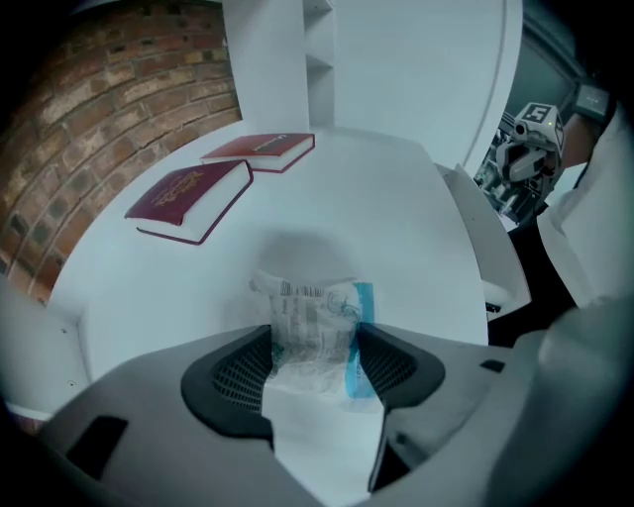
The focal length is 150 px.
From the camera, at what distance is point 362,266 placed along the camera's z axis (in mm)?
143

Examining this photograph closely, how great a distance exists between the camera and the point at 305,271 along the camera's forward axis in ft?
0.463

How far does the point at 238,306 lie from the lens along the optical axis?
0.122 m

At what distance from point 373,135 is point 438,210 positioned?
44.8 centimetres

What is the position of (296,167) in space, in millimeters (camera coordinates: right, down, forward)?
(-40, -168, 270)

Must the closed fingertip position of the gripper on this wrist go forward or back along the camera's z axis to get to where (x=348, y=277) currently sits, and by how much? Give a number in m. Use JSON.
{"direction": "forward", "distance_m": 0.027}

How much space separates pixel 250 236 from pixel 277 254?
0.155ft

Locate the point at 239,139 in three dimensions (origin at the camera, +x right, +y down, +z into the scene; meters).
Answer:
(-0.227, -0.332, 0.346)

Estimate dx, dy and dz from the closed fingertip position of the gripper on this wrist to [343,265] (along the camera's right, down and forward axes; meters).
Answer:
(0.017, -0.041, 0.035)

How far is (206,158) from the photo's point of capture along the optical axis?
27.5 centimetres

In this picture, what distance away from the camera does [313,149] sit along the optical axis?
1.103 ft

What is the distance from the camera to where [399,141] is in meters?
0.433

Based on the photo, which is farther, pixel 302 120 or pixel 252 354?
pixel 302 120

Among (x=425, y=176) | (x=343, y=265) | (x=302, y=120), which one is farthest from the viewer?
(x=302, y=120)

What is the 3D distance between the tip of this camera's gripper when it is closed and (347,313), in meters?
0.025

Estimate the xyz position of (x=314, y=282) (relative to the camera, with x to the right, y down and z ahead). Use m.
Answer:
(-0.003, 0.027, 0.134)

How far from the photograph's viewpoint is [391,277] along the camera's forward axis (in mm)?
135

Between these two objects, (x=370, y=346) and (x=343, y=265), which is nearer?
(x=370, y=346)

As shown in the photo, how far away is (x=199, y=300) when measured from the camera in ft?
0.404

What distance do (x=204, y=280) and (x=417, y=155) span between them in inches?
22.03

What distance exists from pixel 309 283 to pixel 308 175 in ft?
0.662

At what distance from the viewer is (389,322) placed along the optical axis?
11.2 centimetres

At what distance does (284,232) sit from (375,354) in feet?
0.481

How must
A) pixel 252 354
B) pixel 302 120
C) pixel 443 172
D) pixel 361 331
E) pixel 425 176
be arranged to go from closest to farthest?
pixel 252 354, pixel 361 331, pixel 425 176, pixel 302 120, pixel 443 172

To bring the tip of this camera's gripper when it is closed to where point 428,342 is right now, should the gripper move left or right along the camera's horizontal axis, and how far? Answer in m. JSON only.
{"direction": "right", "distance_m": 0.042}

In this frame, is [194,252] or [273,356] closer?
[273,356]
